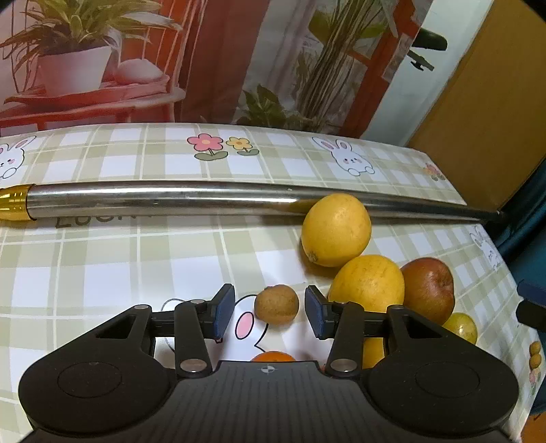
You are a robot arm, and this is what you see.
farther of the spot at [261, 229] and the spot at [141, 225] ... The spot at [261, 229]
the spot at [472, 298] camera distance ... 9.3 inches
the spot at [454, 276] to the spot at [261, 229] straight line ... 9.7 inches
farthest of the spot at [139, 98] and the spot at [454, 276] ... The spot at [139, 98]
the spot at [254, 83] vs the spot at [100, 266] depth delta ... 11.5 inches
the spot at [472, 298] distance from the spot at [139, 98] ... 23.6 inches
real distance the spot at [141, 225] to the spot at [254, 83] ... 15.2 inches
